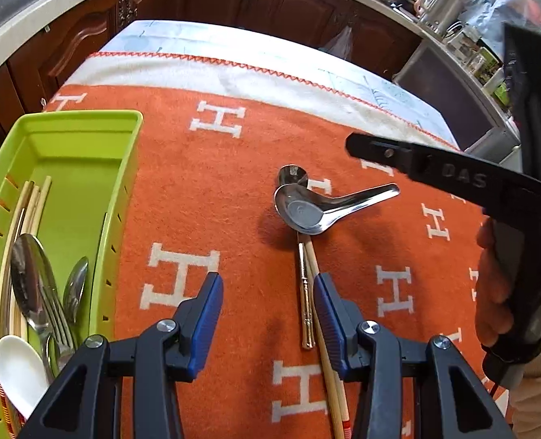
Hey, which is nearer the camera, the point at [349, 126] or the point at [439, 254]? -> The point at [439, 254] sits closer.
What's nearer the camera in this picture, the point at [182, 26] or the point at [230, 106]? -> Closer: the point at [230, 106]
Would you say the point at [317, 207] sits under 130 mm away from the camera? Reply YES or NO. -> NO
I want to know how far the point at [277, 289] is from the camera. -> Its depth is about 166 mm.
Along the viewing direction, how far away is the point at [327, 32]? -> Estimated at 820 mm.
Give me the direct distance from the point at [439, 254] to the point at [349, 126]. -> I'd say 183 mm.
